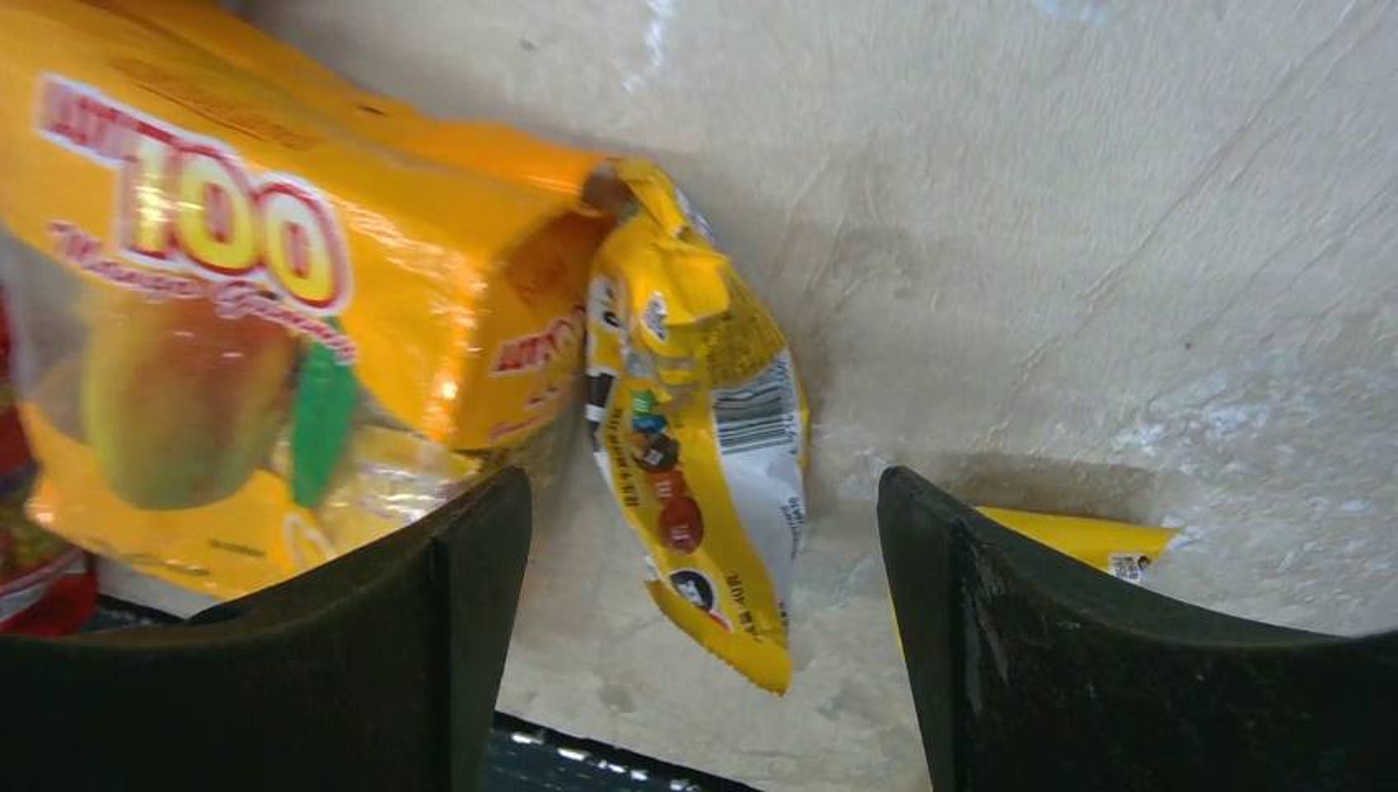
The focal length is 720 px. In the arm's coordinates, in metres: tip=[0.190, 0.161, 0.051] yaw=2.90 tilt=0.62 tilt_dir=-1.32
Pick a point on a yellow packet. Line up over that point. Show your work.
Yellow packet: pixel (696, 400)
Going straight down, the gripper lands at: (732, 444)
Error right in the picture ≈ -0.007 m
Error up in the picture ≈ 0.012 m
Picture right, in the arm's axes = (cos(yaw), sin(yaw)) = (cos(2.90), sin(2.90)) = (-0.971, 0.239)
Picture up, in the arm's axes = (-sin(yaw), cos(yaw)) = (-0.239, -0.971)
Move = error right · picture right + error up · picture up = -0.007 · (-0.971, 0.239) + 0.012 · (-0.239, -0.971) = (0.004, -0.013) m
Target = tip + move = (0.190, 0.161) + (0.004, -0.013) = (0.194, 0.148) m
Distance to move = √(0.004² + (-0.013)²) = 0.014 m
Lined up before moving (within 0.02 m)? 0.014 < 0.02, so yes
